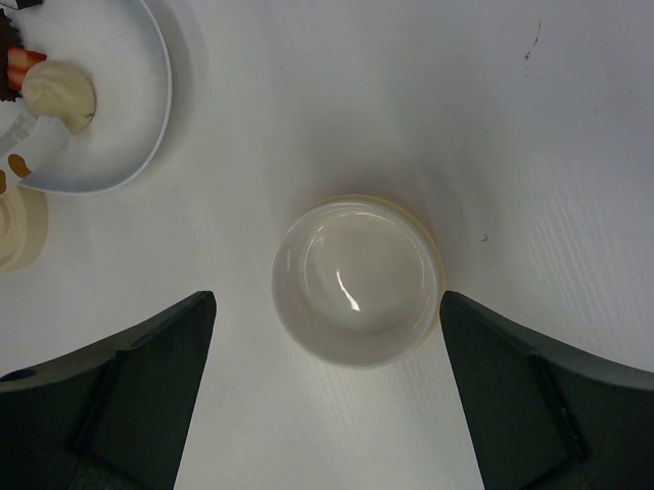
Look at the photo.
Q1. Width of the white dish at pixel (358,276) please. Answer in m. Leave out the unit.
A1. 0.12

